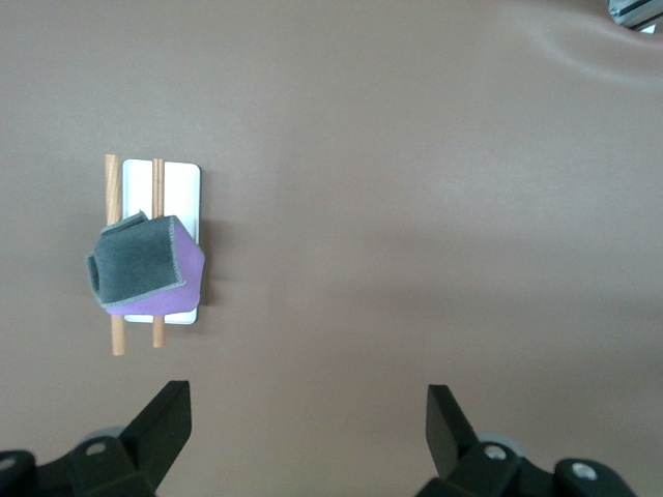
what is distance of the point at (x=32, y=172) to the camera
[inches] 21.9 in.
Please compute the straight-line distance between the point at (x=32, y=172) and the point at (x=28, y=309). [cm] It comes to 20.0 cm.
